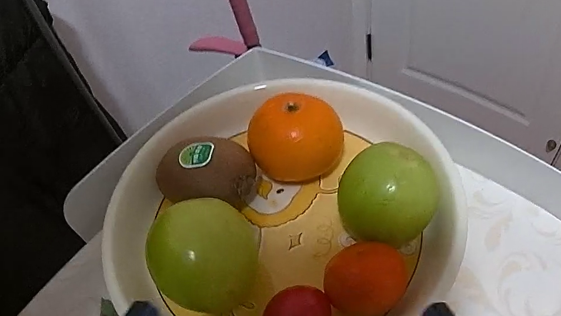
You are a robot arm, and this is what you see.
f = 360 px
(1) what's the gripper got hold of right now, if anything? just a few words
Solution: nothing
(2) How wide is the small reddish-orange fruit located at (366, 280) where the fingers would close on it? Round it. Don't use digits.
Solution: four centimetres
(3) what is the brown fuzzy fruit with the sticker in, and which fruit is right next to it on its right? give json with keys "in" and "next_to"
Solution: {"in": "white bowl", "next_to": "orange"}
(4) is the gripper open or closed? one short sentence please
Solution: the gripper is open.
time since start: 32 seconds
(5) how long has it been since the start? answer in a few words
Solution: 32 seconds
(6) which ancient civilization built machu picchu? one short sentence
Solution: machu picchu was built by the inca.
